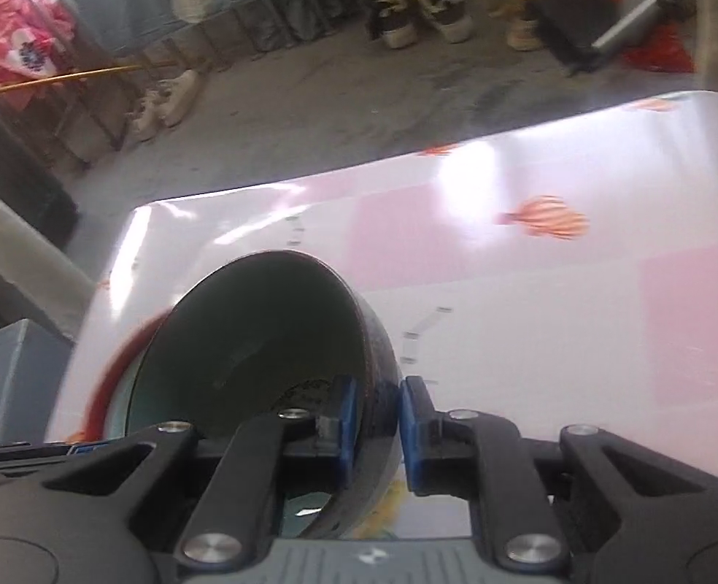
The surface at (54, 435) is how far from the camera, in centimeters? Roughly 43.2 centimeters from the viewpoint.
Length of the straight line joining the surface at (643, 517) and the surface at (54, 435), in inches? Straight line: 19.6 inches.
